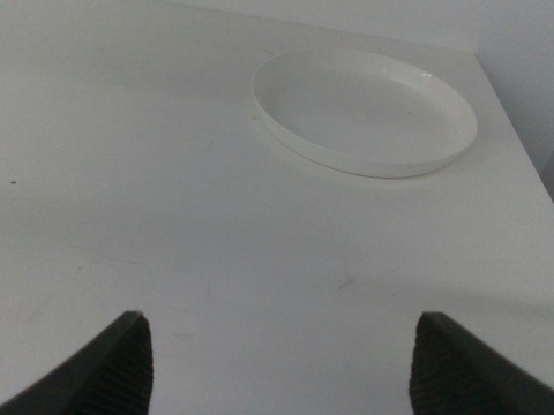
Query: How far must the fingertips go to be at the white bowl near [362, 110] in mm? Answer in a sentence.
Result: It's 358mm.
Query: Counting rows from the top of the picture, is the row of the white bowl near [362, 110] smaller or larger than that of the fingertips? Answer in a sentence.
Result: The row number is smaller for the white bowl near [362, 110].
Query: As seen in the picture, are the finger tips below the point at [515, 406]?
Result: No.
